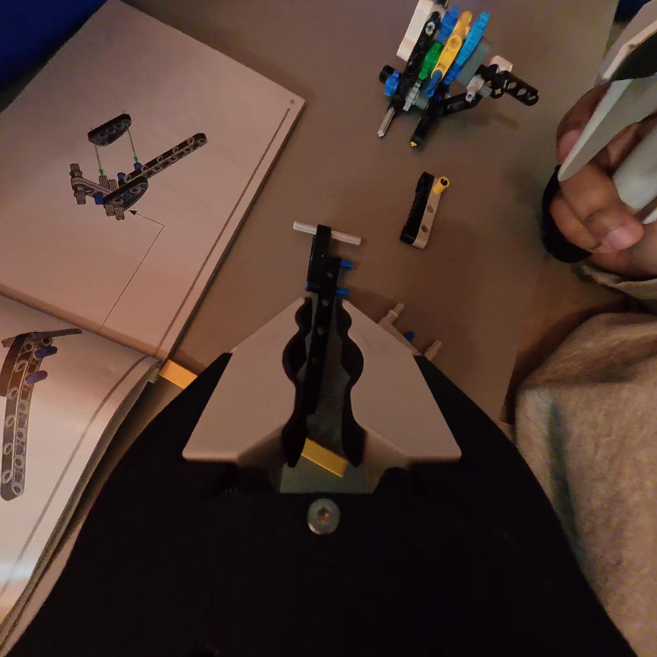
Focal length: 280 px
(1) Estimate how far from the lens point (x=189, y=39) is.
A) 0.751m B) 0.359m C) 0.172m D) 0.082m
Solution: C
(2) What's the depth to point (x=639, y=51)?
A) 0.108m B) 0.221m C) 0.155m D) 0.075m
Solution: D
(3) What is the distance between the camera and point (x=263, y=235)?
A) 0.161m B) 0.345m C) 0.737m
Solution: A
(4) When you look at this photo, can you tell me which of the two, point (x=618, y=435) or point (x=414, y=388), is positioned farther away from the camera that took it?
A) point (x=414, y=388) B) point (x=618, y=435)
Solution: B
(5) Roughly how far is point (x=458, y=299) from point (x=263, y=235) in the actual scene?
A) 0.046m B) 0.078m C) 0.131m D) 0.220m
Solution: C
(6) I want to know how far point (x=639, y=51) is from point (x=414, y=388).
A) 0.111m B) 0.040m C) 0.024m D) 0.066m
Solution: A
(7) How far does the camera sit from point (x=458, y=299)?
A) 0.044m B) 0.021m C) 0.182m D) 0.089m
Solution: C
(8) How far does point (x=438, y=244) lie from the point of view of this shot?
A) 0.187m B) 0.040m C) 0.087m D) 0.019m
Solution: A
